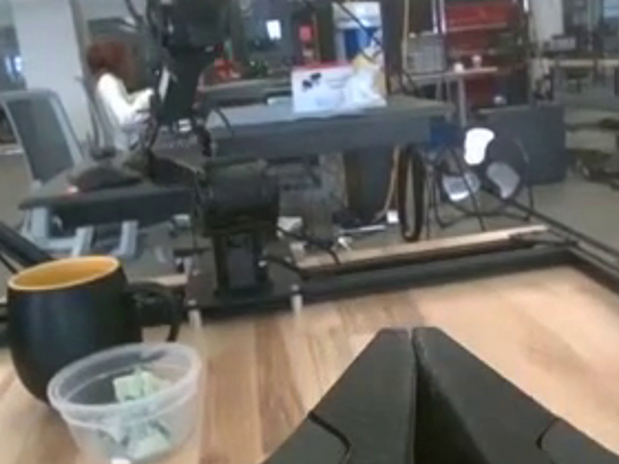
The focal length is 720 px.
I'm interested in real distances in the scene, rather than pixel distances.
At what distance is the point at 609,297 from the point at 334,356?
281mm

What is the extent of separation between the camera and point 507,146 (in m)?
3.855

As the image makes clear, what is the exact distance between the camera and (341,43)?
61.37 inches

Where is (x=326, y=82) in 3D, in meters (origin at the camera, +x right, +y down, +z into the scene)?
(0.033, -0.284, 1.374)

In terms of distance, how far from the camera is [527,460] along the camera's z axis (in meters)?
0.065

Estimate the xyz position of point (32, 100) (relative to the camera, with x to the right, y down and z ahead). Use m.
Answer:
(-0.990, -0.471, 2.617)

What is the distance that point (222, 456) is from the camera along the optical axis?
0.499 m

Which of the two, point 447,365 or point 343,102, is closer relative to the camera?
point 447,365

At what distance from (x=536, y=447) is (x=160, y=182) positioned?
34.27 inches

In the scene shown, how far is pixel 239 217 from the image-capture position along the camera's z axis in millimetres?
760

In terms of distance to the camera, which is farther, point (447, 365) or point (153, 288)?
point (153, 288)

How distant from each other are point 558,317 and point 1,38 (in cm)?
389.7

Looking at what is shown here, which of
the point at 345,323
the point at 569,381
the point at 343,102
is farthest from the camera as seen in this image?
the point at 343,102

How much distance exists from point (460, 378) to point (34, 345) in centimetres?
54.0

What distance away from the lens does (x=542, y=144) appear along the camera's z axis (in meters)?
3.895

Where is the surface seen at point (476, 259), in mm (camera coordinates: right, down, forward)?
(192, 32, 820)

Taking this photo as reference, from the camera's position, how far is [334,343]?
2.180 feet

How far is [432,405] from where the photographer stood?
0.084 metres

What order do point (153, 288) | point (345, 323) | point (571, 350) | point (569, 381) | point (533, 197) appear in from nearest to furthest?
point (569, 381) < point (571, 350) < point (345, 323) < point (153, 288) < point (533, 197)

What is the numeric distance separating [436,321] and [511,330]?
0.076 metres

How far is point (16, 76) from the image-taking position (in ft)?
12.901

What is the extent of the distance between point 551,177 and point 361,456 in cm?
416.1

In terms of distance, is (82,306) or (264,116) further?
(264,116)
